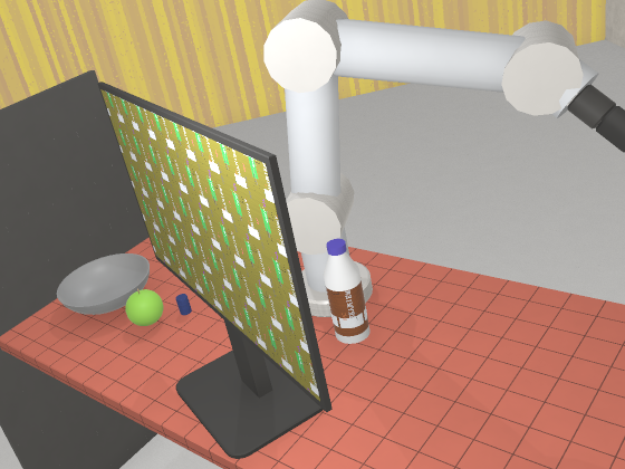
Question: depth from camera for the bottle at (345, 295)
Answer: 109.2cm.

Question: Depth reading at the bowl at (104, 284)?
Answer: 143.9cm.

Question: Depth reading at the monitor at (229, 265)?
Answer: 87.0cm.

